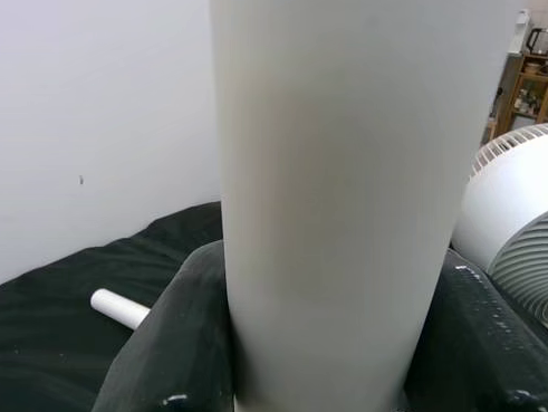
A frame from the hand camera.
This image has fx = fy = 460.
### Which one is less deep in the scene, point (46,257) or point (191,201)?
Point (46,257), it seems.

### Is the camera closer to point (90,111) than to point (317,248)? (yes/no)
no

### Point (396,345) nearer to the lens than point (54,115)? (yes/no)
yes

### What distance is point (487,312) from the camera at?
Depth: 6.4 cm.

